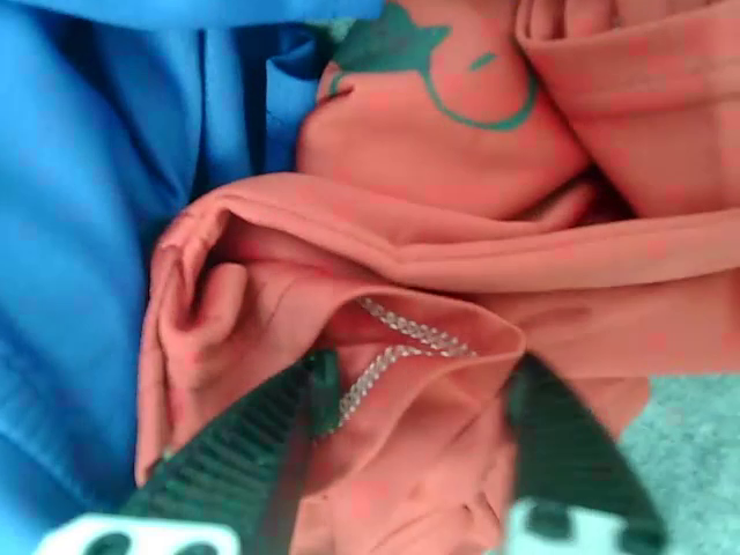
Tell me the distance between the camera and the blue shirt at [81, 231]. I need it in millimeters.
approx. 86 millimetres
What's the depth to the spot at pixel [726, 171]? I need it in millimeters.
approx. 103 millimetres
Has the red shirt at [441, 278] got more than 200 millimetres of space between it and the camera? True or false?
false
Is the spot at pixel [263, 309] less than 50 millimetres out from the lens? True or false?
false
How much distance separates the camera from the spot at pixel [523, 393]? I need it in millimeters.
approx. 110 millimetres
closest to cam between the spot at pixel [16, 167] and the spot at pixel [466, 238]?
the spot at pixel [16, 167]
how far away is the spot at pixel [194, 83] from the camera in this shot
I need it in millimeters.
approx. 101 millimetres
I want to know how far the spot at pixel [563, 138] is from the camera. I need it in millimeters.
approx. 113 millimetres
